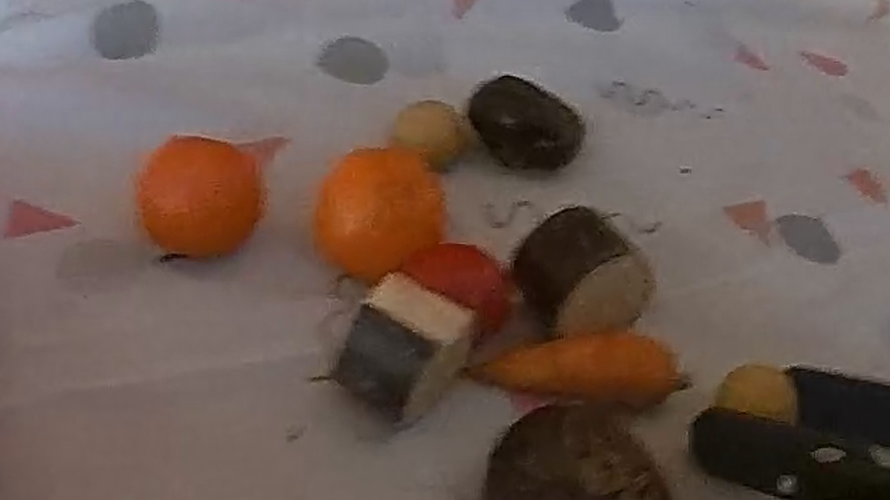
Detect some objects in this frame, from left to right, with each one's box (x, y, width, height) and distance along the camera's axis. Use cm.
1. orange fruit: [136, 136, 130, 123]; 22.4 cm
2. orange fruit: [314, 147, 132, 137]; 22.8 cm
3. red tomato: [400, 243, 112, 94]; 22.2 cm
4. dark brown round vegetable: [467, 75, 117, 97]; 28.3 cm
5. orange carrot: [472, 331, 214, 78]; 21.6 cm
6. dark brown cylindrical chunk: [511, 207, 144, 129]; 22.0 cm

